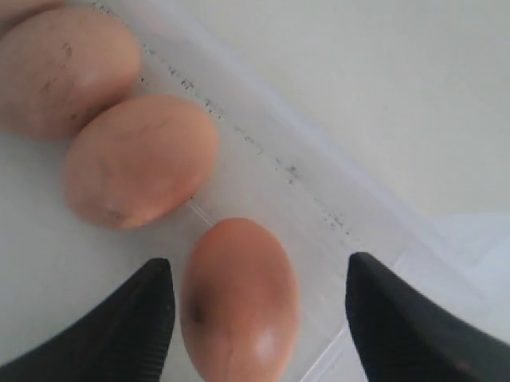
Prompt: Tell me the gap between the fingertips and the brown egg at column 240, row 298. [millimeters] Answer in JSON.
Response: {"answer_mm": 7}

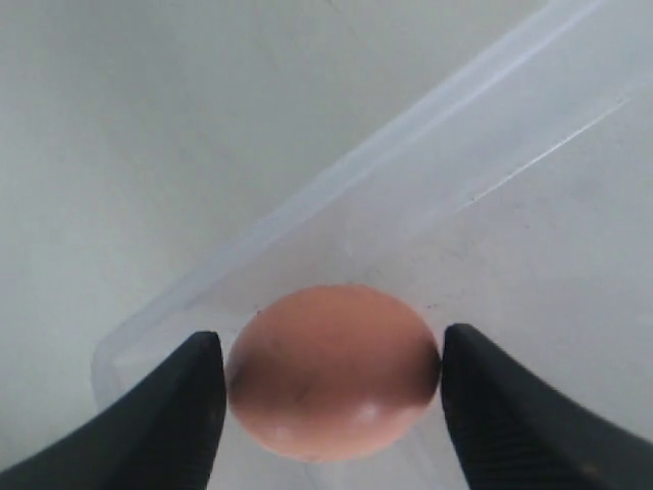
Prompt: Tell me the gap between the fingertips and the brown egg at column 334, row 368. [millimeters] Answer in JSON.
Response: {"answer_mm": 11}

